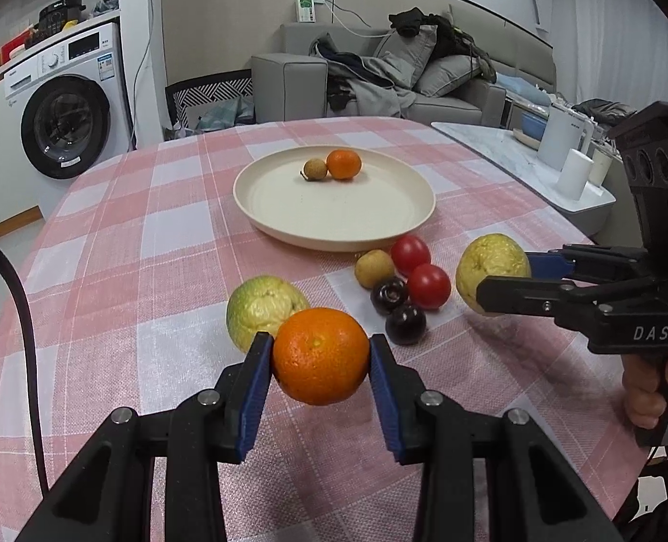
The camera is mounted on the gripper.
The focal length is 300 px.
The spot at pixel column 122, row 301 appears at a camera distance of 0.19 meters.
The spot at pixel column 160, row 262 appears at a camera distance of 0.22 meters.
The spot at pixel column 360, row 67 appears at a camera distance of 1.13 meters.
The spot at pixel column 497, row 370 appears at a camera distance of 0.17 meters.
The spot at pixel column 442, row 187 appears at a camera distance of 0.35 meters.
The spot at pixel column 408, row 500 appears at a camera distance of 0.11 meters.
